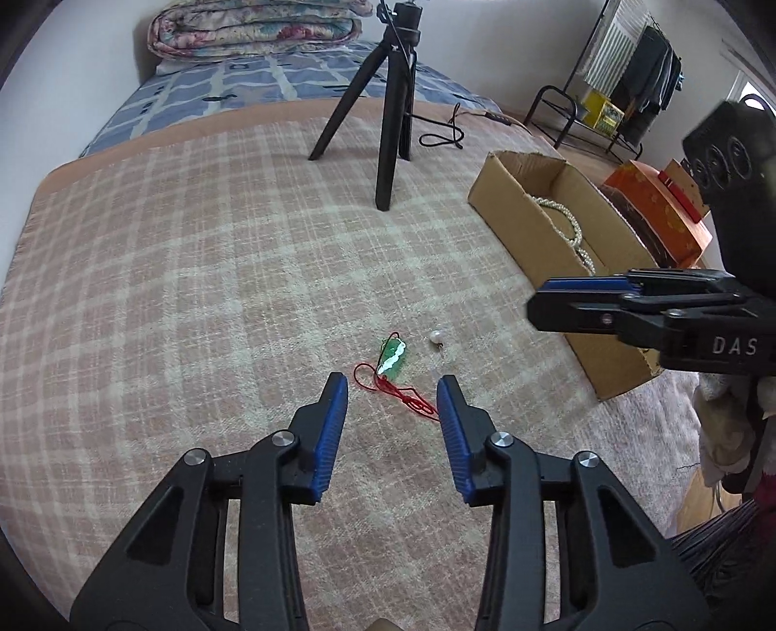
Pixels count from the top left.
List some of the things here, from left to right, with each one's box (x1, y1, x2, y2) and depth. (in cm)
1. black tripod: [309, 1, 422, 211], 19.1 cm
2. green pendant: [377, 337, 406, 382], 19.0 cm
3. cardboard box: [469, 151, 660, 400], 24.9 cm
4. yellow box: [582, 90, 624, 137], 140.2 cm

